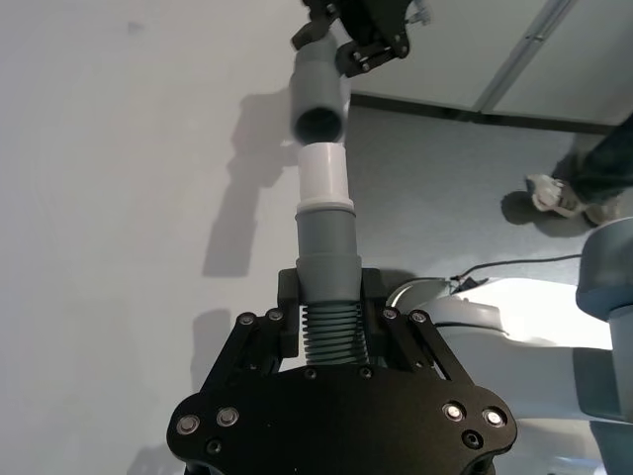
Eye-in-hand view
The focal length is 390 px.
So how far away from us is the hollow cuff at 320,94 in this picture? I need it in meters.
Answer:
The depth is 0.202 m.
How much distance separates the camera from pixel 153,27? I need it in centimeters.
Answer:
That's 37.1 cm.
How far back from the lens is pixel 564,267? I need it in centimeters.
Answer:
About 118.9 cm.
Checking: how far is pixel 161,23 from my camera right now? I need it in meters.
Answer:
0.375 m, roughly.
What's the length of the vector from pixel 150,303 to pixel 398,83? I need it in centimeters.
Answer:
About 112.8 cm.
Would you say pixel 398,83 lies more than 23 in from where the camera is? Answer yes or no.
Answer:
Yes
